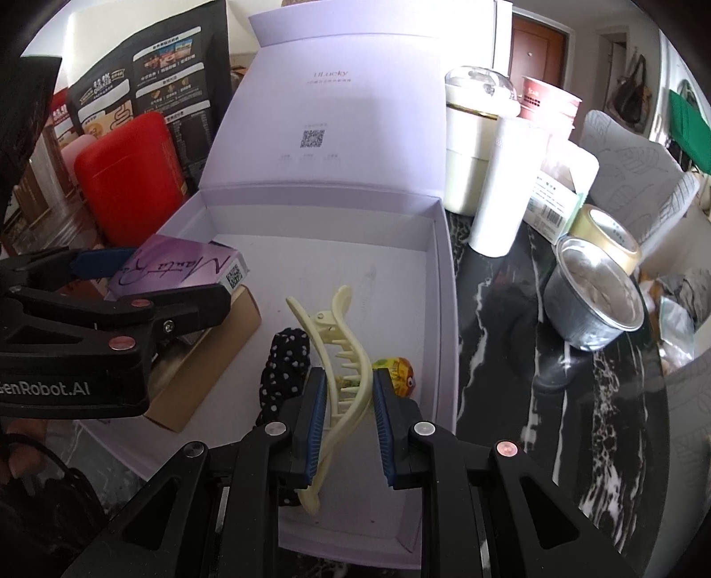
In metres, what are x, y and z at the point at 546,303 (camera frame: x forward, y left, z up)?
(0.181, -0.160, 0.001)

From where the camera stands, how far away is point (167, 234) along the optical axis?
189 mm

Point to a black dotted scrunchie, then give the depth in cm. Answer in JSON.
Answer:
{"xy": [285, 365], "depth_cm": 13.9}

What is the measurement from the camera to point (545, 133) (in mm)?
141

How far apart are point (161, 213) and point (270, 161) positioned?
0.11m

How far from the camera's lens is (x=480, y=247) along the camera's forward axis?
233 mm

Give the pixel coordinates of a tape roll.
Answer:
(609, 236)

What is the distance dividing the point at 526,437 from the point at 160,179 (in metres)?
0.34

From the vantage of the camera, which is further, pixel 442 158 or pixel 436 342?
pixel 442 158

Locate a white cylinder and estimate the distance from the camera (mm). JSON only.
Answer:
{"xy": [507, 187], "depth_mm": 182}

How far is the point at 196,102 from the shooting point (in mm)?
199

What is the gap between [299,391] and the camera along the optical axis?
0.436ft

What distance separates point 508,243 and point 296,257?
0.645 feet

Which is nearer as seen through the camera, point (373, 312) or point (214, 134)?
point (373, 312)

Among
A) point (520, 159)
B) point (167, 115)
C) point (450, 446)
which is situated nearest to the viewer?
point (450, 446)

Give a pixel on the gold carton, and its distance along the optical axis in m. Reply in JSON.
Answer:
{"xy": [209, 356], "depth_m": 0.146}

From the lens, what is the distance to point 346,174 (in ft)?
0.64

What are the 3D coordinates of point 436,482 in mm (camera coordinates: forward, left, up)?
(53, -21, -42)

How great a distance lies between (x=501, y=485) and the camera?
0.05 m

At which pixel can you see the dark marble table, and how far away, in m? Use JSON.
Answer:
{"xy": [511, 356], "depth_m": 0.168}

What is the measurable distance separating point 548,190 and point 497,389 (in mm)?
228

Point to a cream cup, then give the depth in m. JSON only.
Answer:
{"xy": [467, 156], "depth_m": 0.210}

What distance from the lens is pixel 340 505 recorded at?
115 millimetres
